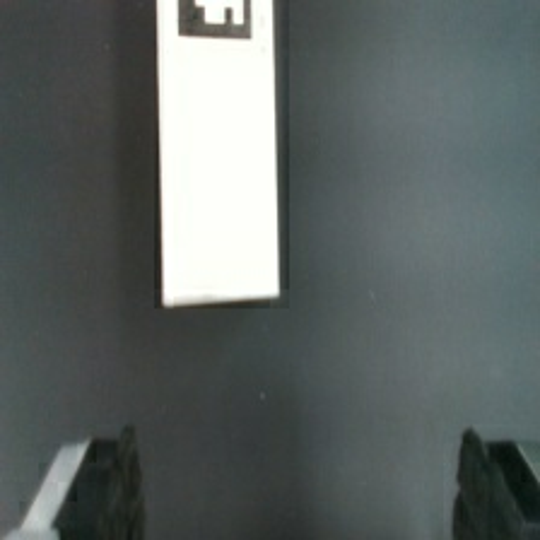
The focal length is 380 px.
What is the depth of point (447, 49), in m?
0.143
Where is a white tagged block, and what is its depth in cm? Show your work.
Location: (222, 157)
Edge pixels: (160, 154), (276, 152)
Apparent span = sqrt((276 - 160)^2 + (154 - 152)^2) = 116 px
Physical span: about 3.0 cm
Distance from the camera = focal length * physical span / apparent span = 380 * 3.0 / 116 = 9.8 cm
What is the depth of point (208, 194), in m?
0.100
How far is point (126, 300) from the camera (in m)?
0.126
